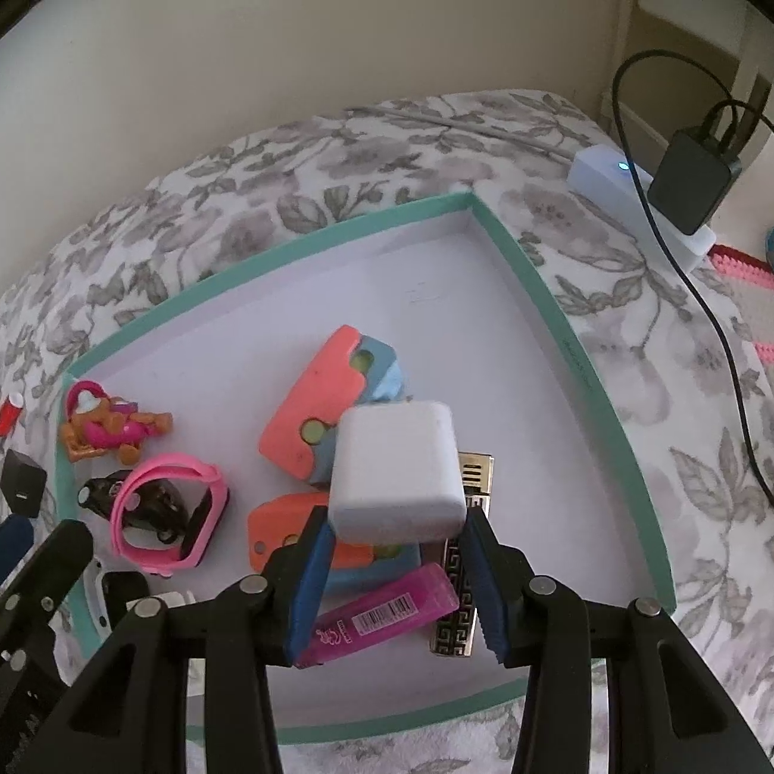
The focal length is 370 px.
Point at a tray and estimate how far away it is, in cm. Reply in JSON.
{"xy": [431, 278], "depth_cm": 18.7}
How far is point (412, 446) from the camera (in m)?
0.113
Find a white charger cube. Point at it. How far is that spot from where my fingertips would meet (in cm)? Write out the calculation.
Where the fingertips would meet: pixel (396, 520), depth ≈ 12.9 cm
White charger cube: pixel (395, 479), depth ≈ 10.7 cm
Ahead = object depth − fingertip depth = 10.7 − 12.9 = -2.2 cm
Right of the fingertips ≈ -0.1 cm
Down from the fingertips ≈ -1.9 cm
Total distance = √(ahead² + right² + down²) = √((-2.2)² + (-0.1)² + (-1.9)²) = 2.9 cm
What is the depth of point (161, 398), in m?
0.186
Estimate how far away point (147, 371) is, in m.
0.194
